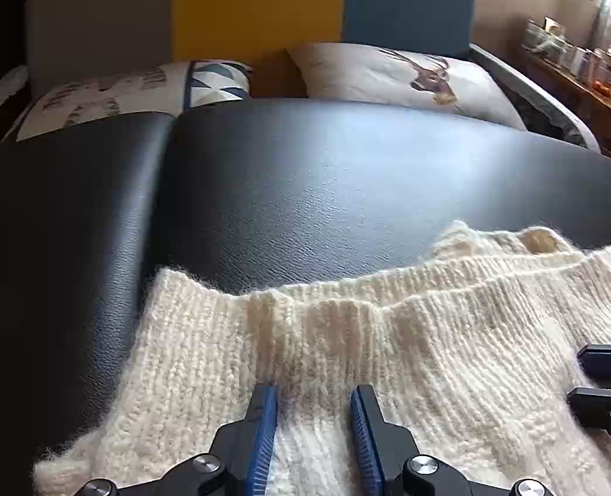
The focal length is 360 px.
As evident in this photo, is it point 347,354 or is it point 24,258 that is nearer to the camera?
point 347,354

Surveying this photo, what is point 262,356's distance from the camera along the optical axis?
0.127 meters

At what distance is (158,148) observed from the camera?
0.268 meters

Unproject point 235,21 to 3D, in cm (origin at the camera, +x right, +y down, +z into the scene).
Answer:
(-15.3, -51.0, 67.8)

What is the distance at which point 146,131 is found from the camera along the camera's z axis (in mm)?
286

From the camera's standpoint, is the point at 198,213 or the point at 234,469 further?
the point at 198,213

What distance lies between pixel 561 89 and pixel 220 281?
134.6 cm

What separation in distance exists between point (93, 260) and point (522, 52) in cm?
144.5

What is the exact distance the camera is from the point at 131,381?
114mm

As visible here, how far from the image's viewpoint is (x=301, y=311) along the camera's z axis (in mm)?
137

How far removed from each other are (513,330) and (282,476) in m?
0.112

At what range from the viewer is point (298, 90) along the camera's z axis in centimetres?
79.9

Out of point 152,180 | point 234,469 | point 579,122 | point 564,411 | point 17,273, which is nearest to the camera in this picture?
point 234,469

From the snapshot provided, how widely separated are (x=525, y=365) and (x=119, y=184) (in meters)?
0.265

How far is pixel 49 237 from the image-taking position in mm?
192

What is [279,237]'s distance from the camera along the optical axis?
0.673ft

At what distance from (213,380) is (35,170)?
0.267m

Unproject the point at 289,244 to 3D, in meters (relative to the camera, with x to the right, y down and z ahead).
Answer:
(-0.009, -0.002, 0.202)

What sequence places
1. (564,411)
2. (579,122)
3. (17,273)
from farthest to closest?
(579,122) → (17,273) → (564,411)

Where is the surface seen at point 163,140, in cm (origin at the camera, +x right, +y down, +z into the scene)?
(-11.7, -9.3, 27.7)

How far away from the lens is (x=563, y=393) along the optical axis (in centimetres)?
11.1

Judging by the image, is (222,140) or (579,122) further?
(579,122)

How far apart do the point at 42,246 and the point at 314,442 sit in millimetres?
202
